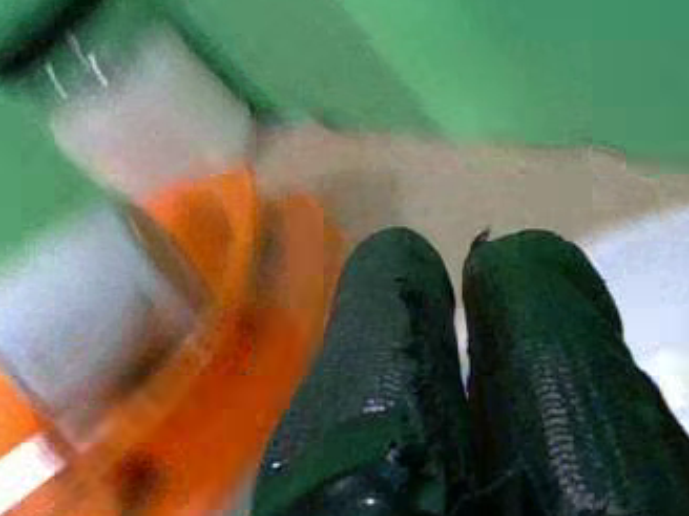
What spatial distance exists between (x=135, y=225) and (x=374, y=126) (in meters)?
0.124

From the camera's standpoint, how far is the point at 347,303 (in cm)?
8.2

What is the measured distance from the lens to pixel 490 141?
344mm

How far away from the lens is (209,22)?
0.459m

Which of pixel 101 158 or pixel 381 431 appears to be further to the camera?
pixel 101 158

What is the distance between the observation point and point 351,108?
41.4 cm

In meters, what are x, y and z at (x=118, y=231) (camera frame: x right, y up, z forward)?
(-0.094, 0.011, 0.361)

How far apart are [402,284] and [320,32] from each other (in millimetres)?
310

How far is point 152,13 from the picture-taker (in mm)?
489

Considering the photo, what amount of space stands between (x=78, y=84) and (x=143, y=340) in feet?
0.658

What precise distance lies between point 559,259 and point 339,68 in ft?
1.052

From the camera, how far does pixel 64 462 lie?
1.150ft

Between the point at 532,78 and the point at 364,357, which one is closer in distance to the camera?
the point at 364,357

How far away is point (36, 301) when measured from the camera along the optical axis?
34.2cm

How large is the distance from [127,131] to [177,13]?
74 mm

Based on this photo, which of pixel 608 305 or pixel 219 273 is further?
pixel 219 273

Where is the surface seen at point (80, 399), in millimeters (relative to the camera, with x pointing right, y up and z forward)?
(-99, -53, 332)

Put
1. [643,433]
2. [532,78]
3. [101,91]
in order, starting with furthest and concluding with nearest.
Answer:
[101,91], [532,78], [643,433]

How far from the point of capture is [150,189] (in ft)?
1.650

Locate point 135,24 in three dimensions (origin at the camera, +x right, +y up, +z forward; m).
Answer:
(-0.118, 0.132, 0.478)

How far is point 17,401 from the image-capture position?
407 millimetres

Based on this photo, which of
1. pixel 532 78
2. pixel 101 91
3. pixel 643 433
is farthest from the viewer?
pixel 101 91

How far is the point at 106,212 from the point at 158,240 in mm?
27
